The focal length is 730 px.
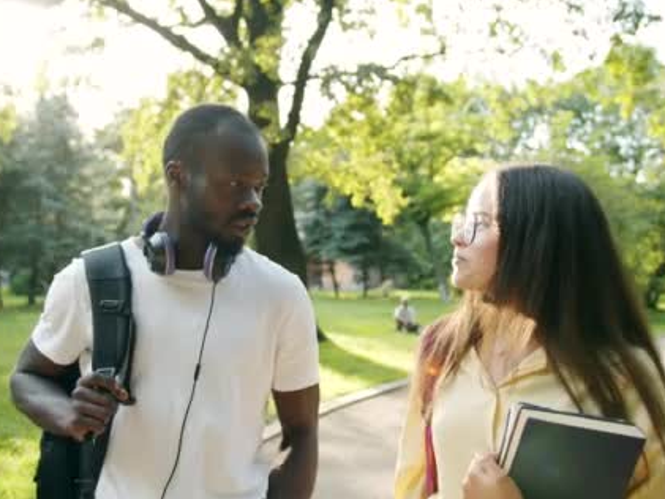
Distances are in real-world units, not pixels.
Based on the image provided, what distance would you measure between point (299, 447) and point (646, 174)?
14.2 m

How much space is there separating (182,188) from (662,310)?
125 ft

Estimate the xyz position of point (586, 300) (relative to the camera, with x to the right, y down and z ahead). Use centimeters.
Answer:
(73, 15, 217)

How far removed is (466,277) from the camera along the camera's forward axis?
227cm

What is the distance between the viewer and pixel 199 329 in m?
2.07

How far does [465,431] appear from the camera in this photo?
2.19m

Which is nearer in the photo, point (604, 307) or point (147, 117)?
point (604, 307)

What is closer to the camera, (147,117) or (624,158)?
(147,117)

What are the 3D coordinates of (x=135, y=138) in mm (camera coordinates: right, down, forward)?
(-4930, -2784, 18026)

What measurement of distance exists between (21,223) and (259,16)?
2376 cm

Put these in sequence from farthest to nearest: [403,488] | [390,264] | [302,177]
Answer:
[390,264] → [302,177] → [403,488]

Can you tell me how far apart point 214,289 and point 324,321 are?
25.9 m

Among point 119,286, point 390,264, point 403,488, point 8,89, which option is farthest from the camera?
point 390,264

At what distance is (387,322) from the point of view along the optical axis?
27367mm

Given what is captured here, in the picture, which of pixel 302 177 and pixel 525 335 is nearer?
pixel 525 335

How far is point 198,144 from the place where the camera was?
7.01ft

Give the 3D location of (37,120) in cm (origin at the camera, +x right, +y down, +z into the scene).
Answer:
(-1411, -616, 3419)

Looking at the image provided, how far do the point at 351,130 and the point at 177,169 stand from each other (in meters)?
14.7

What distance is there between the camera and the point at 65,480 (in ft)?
6.62

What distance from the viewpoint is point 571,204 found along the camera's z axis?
2.18 m

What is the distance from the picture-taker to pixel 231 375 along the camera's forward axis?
6.81 ft

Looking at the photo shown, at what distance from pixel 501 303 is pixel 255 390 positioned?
782 mm

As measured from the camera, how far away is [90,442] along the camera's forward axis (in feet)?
6.60
